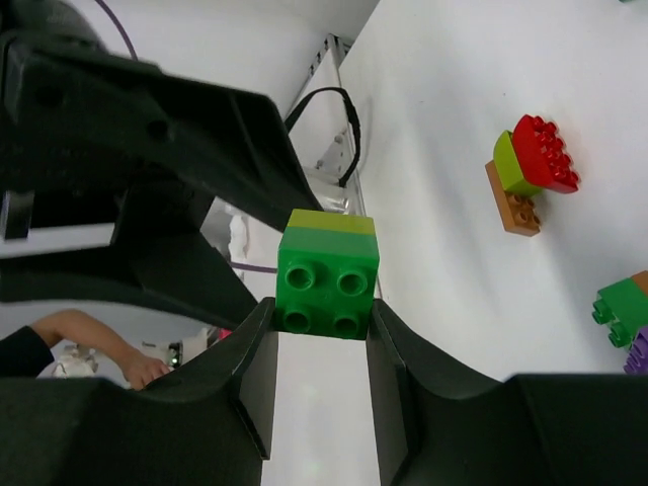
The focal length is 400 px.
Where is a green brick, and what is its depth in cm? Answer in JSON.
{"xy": [327, 272], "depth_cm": 12.4}
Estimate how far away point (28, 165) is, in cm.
14.6
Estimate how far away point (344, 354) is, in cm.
53.4
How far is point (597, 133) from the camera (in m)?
0.284
